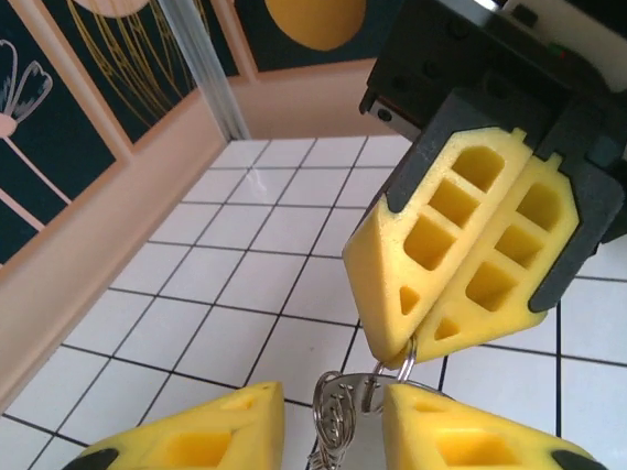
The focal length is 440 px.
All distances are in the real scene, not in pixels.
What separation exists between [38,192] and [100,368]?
26.0cm

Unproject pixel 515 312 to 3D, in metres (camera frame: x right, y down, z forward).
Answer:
(0.050, 0.019, 0.105)

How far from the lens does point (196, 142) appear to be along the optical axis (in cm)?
88.4

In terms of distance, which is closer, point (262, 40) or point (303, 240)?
point (303, 240)

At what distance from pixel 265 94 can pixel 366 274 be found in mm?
827

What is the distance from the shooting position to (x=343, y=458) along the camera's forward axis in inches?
4.96

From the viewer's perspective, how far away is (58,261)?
0.636 metres

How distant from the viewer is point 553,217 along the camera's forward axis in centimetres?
10.9

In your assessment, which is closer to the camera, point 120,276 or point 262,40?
point 120,276

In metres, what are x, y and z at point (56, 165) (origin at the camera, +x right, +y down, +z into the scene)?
(-0.365, -0.098, 0.628)

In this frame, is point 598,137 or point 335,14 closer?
point 598,137

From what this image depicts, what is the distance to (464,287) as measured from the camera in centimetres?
10.6

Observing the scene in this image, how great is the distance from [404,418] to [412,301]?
37 mm

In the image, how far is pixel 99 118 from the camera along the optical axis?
686mm

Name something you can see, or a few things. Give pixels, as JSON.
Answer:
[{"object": "keys", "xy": [328, 469]}]

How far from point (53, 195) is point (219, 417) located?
659 mm

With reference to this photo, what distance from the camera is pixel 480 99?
111mm

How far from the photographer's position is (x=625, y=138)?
11.0 centimetres
